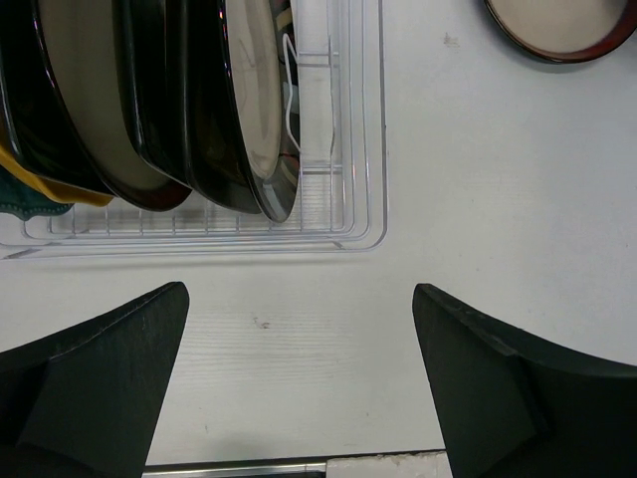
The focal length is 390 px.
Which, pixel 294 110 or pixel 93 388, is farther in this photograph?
pixel 294 110

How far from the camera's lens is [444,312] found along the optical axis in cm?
11.5

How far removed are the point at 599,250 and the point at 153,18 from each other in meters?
0.482

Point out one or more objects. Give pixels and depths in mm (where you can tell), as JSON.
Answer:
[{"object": "teal plate", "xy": [15, 194], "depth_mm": 252}, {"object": "orange-yellow plate", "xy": [70, 191]}]

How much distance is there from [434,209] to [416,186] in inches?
1.22

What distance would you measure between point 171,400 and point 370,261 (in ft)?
0.798

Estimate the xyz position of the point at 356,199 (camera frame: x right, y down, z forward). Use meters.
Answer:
(0.044, -0.047, 0.403)

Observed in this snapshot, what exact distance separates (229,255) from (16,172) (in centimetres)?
19.3

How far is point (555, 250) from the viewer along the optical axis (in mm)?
426

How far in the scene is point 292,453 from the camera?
15.59 inches

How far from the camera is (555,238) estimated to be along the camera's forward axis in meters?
0.426

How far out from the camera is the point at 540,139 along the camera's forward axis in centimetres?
42.4

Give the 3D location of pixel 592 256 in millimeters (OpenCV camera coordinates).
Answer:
(312, 13, 431)

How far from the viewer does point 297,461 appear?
0.397 meters

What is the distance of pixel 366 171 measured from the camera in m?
0.403

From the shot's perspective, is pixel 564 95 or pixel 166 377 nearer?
pixel 166 377

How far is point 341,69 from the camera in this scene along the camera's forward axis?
1.310 ft

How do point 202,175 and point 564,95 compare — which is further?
point 564,95
